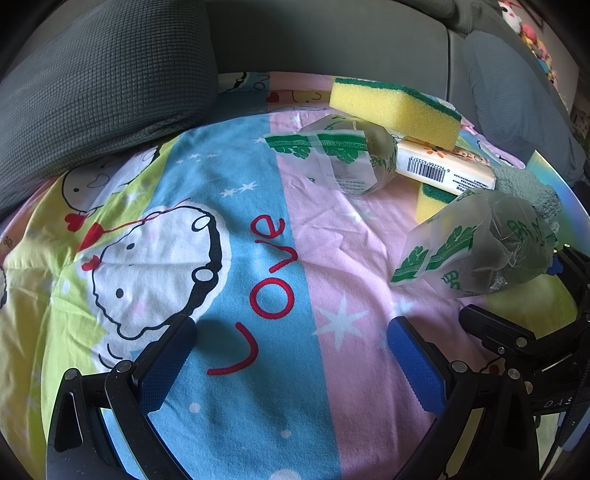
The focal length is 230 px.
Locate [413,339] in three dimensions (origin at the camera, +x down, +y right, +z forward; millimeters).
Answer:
(36, 50, 80)

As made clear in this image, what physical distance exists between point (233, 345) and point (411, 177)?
148 millimetres

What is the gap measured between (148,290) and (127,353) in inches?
1.57

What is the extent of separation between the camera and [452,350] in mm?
92

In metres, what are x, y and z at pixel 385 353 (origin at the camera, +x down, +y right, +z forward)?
(0.049, 0.045, 0.096)

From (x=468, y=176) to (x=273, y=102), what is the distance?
15.42 inches

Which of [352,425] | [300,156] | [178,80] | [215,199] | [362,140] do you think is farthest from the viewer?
[178,80]

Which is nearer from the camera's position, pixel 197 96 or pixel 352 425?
pixel 352 425

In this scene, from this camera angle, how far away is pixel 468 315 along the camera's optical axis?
9.6 centimetres

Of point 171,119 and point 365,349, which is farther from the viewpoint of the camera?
point 171,119

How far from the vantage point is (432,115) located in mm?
99

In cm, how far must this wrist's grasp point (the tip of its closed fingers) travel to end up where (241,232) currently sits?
5.7

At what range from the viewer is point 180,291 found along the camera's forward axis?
0.373 ft

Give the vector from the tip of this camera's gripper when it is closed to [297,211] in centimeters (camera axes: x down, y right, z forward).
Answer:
(-6.3, 0.3, 2.2)

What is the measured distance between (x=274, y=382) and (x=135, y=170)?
273 millimetres

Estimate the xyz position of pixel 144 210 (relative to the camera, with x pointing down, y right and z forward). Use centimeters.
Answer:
(-3.4, -12.1, 15.6)

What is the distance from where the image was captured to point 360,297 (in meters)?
0.113

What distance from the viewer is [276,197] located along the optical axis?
161 millimetres

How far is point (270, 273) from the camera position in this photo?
12.1 cm

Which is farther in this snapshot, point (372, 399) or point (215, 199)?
point (215, 199)

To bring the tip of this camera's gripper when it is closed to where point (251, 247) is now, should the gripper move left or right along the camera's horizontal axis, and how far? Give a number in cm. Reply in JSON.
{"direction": "left", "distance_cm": 2.3}

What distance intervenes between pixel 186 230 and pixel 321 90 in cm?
39.6

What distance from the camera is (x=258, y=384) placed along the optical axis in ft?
0.287

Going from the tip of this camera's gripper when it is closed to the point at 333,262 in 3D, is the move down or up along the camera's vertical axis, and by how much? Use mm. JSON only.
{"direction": "up", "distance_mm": 29}

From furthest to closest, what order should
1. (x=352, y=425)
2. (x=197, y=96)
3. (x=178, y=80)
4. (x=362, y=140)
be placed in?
(x=197, y=96) > (x=178, y=80) > (x=362, y=140) > (x=352, y=425)

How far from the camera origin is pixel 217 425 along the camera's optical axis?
0.073 metres

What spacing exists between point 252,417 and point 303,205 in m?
0.132
